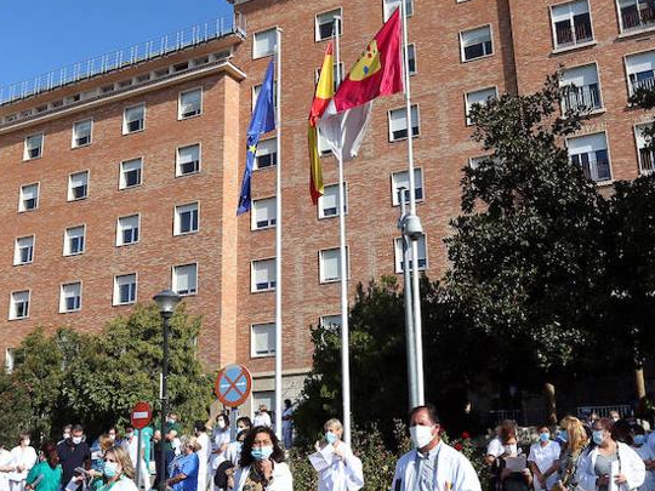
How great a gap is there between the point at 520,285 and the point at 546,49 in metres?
13.0

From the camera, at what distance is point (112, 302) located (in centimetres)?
3547

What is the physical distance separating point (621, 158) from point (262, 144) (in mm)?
14985

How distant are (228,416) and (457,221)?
7.89 m

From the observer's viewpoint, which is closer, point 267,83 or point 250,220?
point 267,83

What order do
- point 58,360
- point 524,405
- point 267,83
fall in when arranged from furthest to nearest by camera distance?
point 58,360 → point 524,405 → point 267,83

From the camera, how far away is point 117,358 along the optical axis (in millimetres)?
28020

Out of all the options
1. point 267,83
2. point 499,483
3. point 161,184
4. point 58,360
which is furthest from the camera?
point 161,184

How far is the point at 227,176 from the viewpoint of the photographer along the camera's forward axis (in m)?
34.5

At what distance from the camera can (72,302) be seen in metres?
36.8

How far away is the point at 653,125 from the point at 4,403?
23.6 m

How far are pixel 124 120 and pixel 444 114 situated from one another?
16.0 metres

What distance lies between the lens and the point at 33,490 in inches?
528

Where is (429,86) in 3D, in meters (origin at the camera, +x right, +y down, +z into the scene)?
(4.11, -6.26, 31.56)

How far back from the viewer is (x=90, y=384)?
1079 inches

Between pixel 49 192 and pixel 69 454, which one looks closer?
pixel 69 454

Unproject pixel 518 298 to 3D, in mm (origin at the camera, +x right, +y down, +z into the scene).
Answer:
(4783, 1328, 19648)

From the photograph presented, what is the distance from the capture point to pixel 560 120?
21038 mm

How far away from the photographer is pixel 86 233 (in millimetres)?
37618

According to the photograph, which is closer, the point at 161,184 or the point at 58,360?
the point at 58,360

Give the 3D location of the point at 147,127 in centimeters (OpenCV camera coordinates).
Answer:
(-814, -538, 3765)

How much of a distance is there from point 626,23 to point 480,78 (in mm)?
5598

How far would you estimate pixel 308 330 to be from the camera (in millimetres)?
30883
